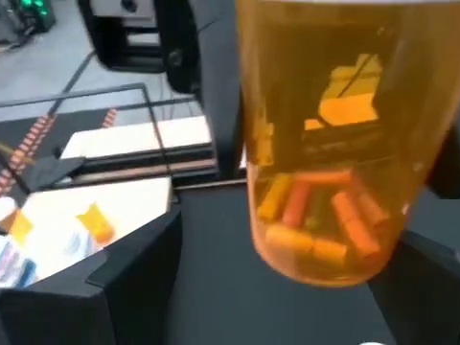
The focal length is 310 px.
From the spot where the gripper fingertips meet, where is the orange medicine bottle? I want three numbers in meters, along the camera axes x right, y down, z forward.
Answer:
[0.008, -0.035, -0.064]
